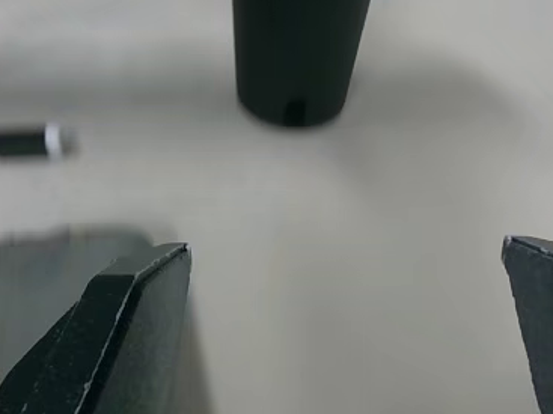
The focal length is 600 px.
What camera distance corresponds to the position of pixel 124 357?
0.07 metres

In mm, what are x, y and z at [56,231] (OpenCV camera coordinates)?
(-83, 9, 224)

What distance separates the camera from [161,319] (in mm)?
86

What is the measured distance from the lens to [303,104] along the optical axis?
26.8cm

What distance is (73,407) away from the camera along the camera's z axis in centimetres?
6.1

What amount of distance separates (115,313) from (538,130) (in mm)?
273

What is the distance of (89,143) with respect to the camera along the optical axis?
0.26m

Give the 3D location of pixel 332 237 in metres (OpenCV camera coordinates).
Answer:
(0.022, 0.012, 0.232)

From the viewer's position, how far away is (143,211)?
234 mm

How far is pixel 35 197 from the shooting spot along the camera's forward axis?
9.27 inches

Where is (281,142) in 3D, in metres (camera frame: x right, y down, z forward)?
(0.002, -0.029, 0.270)

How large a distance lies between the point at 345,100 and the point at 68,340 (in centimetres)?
24.6

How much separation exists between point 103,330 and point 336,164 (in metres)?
0.20

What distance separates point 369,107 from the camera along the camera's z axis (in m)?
0.29

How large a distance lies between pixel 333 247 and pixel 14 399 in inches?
6.80

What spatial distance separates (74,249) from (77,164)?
0.06m

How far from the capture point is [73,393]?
6.3 centimetres
